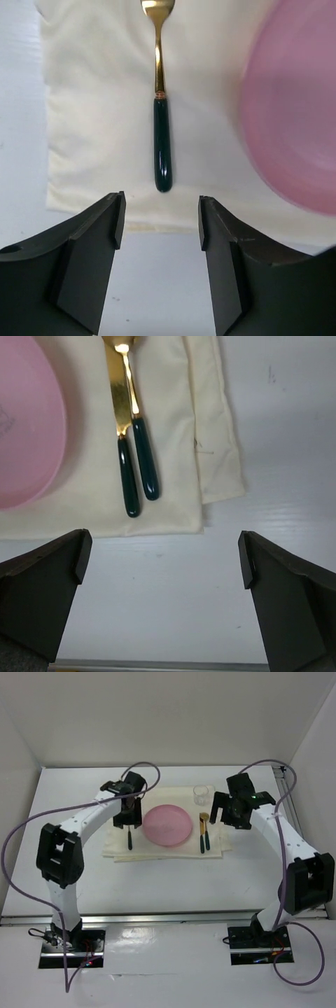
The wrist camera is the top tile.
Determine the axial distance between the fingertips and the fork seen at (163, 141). 2.9 inches.
